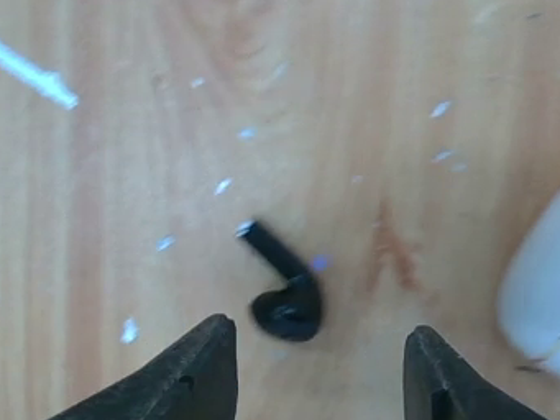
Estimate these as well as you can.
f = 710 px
Question: How much distance separates the camera from point x=220, y=135?
[A] 6.7 inches [B] 12.4 inches
Answer: A

Question: Point x=388, y=325 closer than 3 inches to the lens?
[A] No [B] Yes
Answer: A

Question: From this vantage point, how far off is point x=399, y=412?
[A] 4.3 inches [B] 1.6 inches [C] 2.7 inches [D] 7.1 inches
Answer: D

Question: What's the camera depth reading for point x=383, y=278?
[A] 12.3 inches [B] 22.2 inches [C] 6.8 inches
Answer: C

